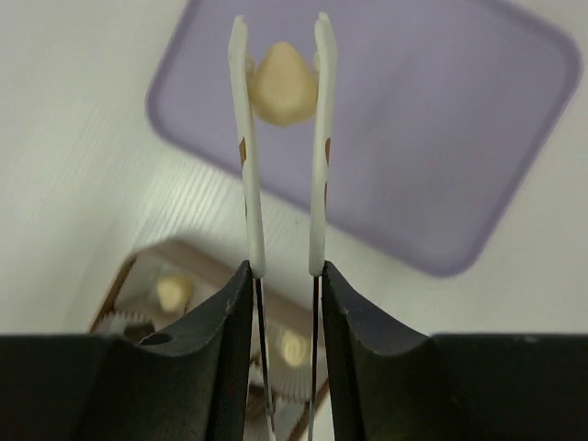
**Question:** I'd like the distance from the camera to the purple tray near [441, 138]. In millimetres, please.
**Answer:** 299 millimeters

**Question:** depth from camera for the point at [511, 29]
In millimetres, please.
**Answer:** 289 millimeters

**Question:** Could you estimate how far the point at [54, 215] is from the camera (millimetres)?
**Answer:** 315 millimeters

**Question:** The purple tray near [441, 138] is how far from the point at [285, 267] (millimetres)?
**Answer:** 172 millimeters

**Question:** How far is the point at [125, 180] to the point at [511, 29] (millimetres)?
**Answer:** 346 millimeters

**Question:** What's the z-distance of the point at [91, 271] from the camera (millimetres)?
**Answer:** 320 millimeters

